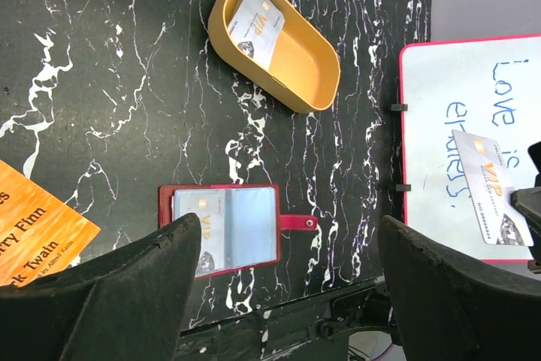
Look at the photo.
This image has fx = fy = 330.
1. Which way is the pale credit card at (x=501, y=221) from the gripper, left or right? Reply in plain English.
To line up with the pale credit card at (x=501, y=221), the gripper must shift right.
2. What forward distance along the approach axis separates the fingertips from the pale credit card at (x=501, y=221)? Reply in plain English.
The approach-axis offset between the TCP and the pale credit card at (x=501, y=221) is 0.04m.
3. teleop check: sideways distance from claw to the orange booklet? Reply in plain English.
The left/right displacement of the orange booklet relative to the tool tip is 0.20m to the left.
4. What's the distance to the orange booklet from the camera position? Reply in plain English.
The orange booklet is at a depth of 0.25m.
